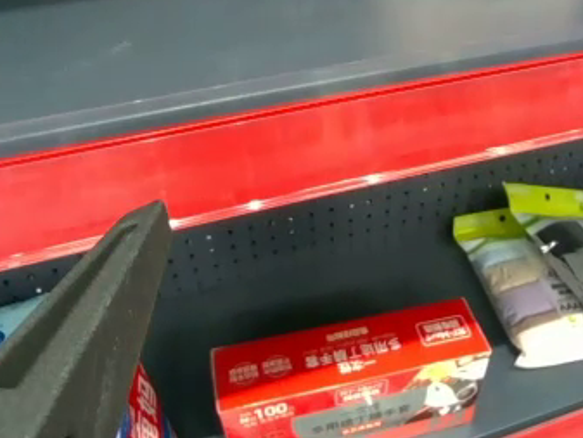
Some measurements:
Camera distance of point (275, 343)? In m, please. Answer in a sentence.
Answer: Point (275, 343) appears at a camera distance of 0.500 m.
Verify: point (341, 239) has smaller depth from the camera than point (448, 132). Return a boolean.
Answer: false
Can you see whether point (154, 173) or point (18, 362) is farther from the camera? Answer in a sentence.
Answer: Of the two, point (154, 173) and point (18, 362), the farther is point (154, 173).
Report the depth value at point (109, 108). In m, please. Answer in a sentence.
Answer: From the lens, point (109, 108) is about 0.224 m away.
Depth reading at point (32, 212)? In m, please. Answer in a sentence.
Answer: Point (32, 212) appears at a camera distance of 0.219 m.
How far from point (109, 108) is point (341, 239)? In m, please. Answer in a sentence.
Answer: The distance of point (341, 239) from point (109, 108) is about 0.535 m.
